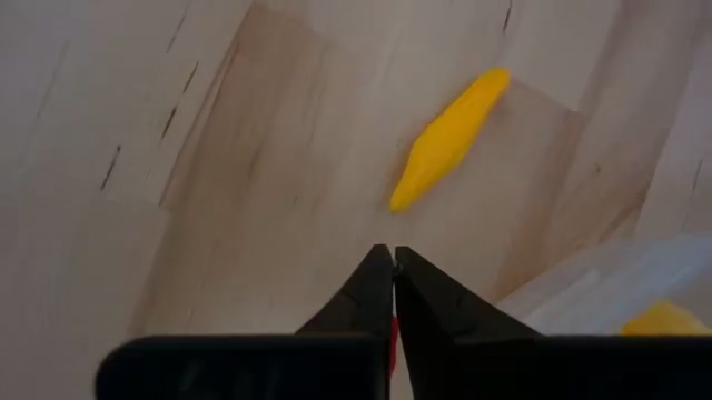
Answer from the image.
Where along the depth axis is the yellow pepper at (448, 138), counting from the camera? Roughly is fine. 13 cm
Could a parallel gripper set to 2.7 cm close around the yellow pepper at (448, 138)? yes
